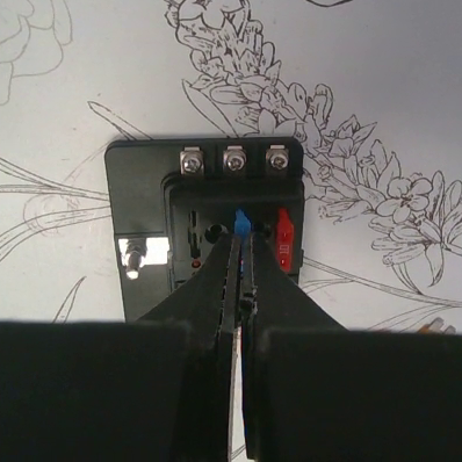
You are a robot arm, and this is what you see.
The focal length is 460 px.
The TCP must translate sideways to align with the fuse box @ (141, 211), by 3.3 centimeters to the left.
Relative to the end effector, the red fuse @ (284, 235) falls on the right.
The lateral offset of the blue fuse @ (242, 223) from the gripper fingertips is 0.4 centimeters to the right.
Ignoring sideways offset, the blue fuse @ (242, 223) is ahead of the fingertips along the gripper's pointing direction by 0.8 centimeters.
